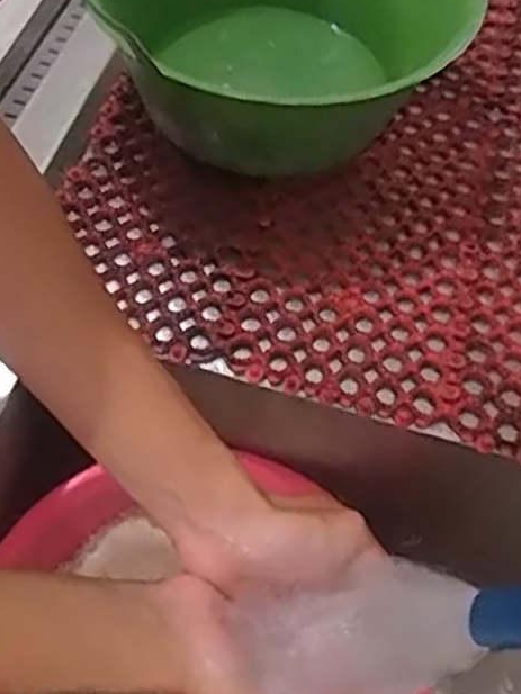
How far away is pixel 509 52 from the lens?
69.5 centimetres

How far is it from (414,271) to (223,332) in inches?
5.43

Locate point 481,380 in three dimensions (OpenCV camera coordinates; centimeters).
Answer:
(13.2, 1.9, 53.1)

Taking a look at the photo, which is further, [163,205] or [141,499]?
[163,205]

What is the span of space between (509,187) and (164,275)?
258mm

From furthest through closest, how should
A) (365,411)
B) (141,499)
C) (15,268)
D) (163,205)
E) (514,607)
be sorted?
(163,205) > (365,411) > (141,499) > (15,268) > (514,607)

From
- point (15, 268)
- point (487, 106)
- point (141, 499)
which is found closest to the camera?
point (15, 268)

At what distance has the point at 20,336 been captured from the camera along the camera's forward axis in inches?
15.43

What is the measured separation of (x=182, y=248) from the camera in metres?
0.57

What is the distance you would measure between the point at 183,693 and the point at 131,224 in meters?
0.30

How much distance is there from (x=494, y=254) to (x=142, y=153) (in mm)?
255

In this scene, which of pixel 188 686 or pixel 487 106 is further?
pixel 487 106

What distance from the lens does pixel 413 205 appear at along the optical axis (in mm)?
605

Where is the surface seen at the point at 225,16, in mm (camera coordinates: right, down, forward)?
(-28, -267, 669)

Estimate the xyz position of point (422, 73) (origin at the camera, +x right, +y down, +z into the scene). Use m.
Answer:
(0.094, -0.158, 0.489)

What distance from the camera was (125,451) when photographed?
416mm

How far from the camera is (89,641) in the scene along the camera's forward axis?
37.2 centimetres

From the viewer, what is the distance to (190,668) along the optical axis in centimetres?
39.4

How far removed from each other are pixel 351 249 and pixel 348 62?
0.18 m

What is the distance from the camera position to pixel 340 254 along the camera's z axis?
58.0 cm

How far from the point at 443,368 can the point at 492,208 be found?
0.460ft

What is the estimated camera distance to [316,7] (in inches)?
25.94

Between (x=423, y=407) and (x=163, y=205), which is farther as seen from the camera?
(x=163, y=205)
